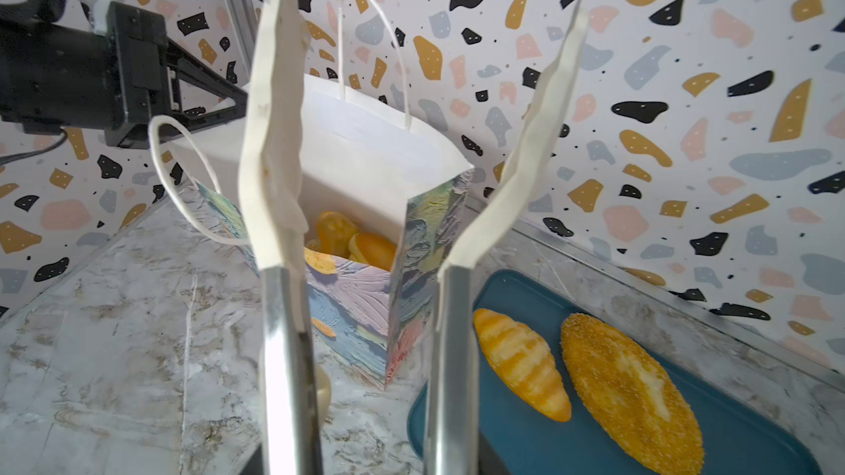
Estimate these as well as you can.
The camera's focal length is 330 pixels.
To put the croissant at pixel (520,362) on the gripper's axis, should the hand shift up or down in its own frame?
Shift down.
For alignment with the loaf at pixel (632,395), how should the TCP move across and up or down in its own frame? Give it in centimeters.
You'd move 26.9 centimeters right and 20.0 centimeters down.
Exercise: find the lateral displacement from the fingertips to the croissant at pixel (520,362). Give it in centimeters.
16.9 centimeters right or so.
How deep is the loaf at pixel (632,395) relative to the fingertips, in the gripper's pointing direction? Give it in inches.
About 6.9 inches, forward only.
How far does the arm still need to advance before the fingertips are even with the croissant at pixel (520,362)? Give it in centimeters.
Roughly 21.5 centimeters ahead of the tips.
